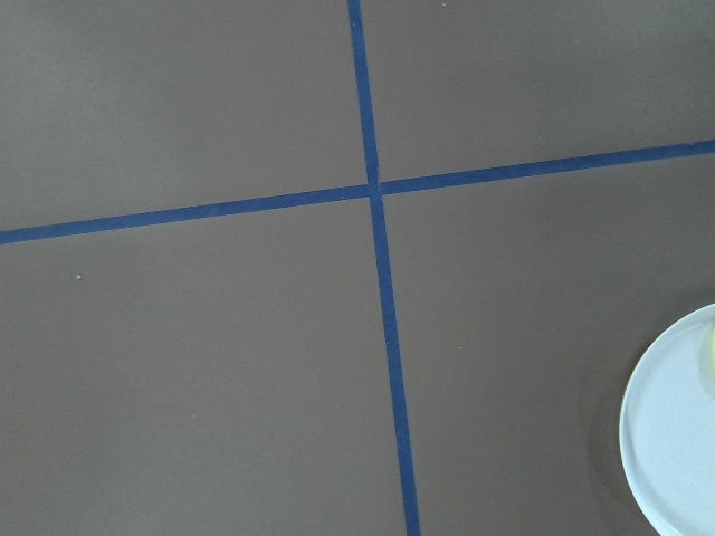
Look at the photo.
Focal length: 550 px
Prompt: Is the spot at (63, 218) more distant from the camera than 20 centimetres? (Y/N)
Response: Y

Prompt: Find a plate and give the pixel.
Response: (677, 442)

